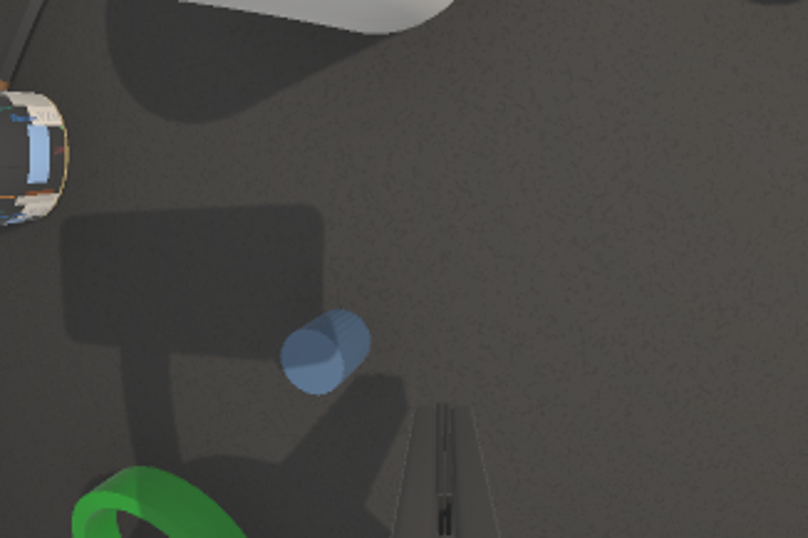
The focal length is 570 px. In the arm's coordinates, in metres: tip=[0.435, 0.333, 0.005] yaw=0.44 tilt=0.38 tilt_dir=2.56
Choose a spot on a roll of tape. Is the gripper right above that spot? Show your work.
Roll of tape: at (197, 536)
Where the gripper would land: (473, 358)
Offset right in the picture ≈ -0.101 m
Offset up in the picture ≈ -0.074 m
Picture right, in the arm's axes = (cos(yaw), sin(yaw)) = (cos(0.44), sin(0.44)) = (0.905, 0.426)
Picture up, in the arm's axes = (-sin(yaw), cos(yaw)) = (-0.426, 0.905)
Move = offset right × picture right + offset up × picture up = -0.101 × (0.905, 0.426) + (-0.074) × (-0.426, 0.905) = (-0.060, -0.110) m
Target = tip + move = (0.435, 0.333) + (-0.060, -0.110) = (0.375, 0.223) m
Distance to move = √((-0.060)² + (-0.110)²) = 0.125 m
Lined up (within 0.02 m)? 0.125 ≥ 0.02, so no
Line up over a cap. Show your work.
Cap: at (325, 350)
Where the gripper would land: (473, 358)
Offset right in the picture ≈ -0.038 m
Offset up in the picture ≈ 0.008 m
Picture right, in the arm's axes = (cos(yaw), sin(yaw)) = (cos(0.44), sin(0.44)) = (0.905, 0.426)
Picture up, in the arm's axes = (-sin(yaw), cos(yaw)) = (-0.426, 0.905)
Move = offset right × picture right + offset up × picture up = -0.038 × (0.905, 0.426) + 0.008 × (-0.426, 0.905) = (-0.038, -0.009) m
Target = tip + move = (0.435, 0.333) + (-0.038, -0.009) = (0.397, 0.324) m
Distance to move = √((-0.038)² + (-0.009)²) = 0.039 m
Already lined up (within 0.02 m)? 0.039 ≥ 0.02, so no
